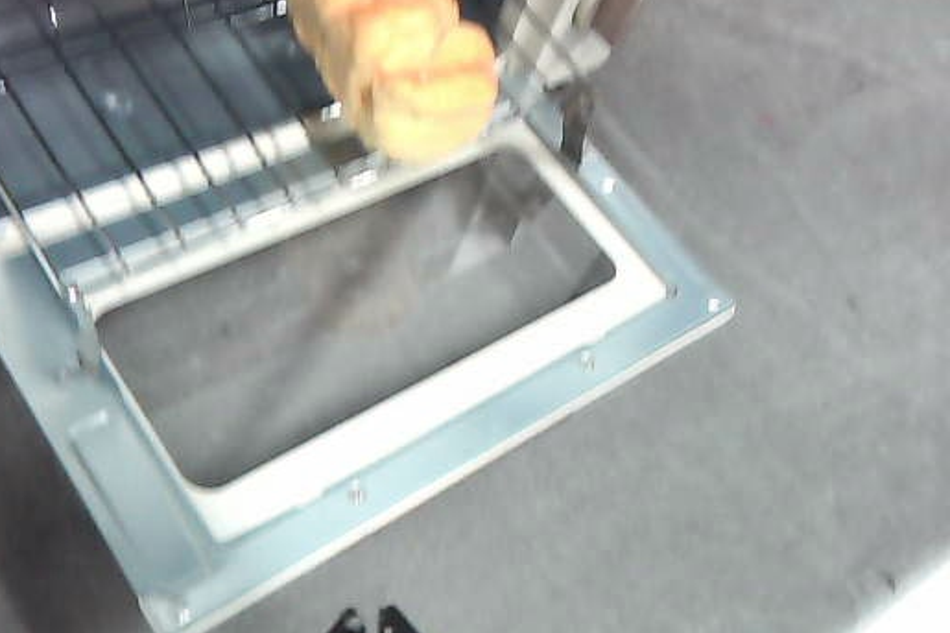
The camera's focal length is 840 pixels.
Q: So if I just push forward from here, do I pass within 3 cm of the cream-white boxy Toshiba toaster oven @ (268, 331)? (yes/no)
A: No
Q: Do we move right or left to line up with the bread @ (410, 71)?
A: right
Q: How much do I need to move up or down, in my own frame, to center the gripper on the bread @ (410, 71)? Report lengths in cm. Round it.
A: 9 up
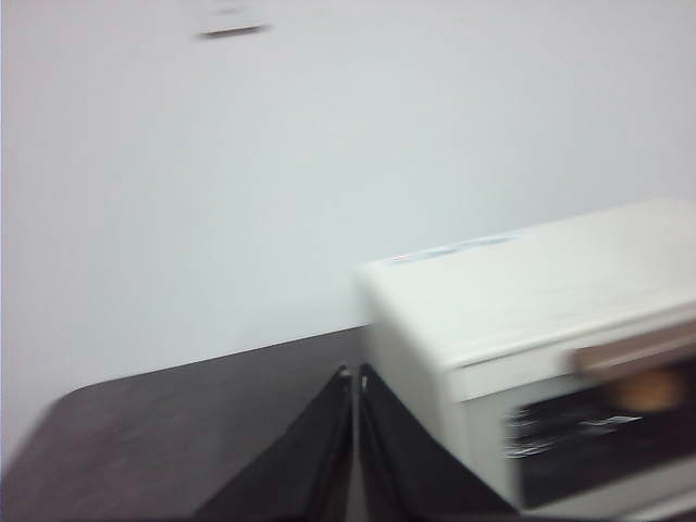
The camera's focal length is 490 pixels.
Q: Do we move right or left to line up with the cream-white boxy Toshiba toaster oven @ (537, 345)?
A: right
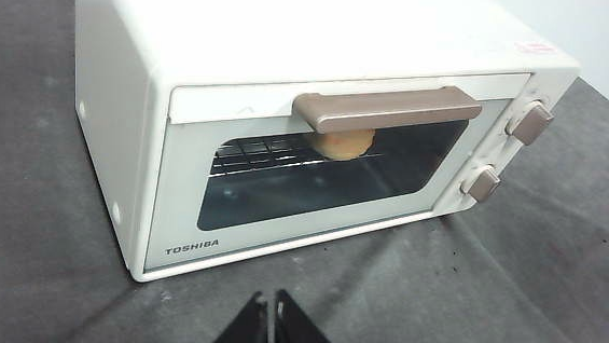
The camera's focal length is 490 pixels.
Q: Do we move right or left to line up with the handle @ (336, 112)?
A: right
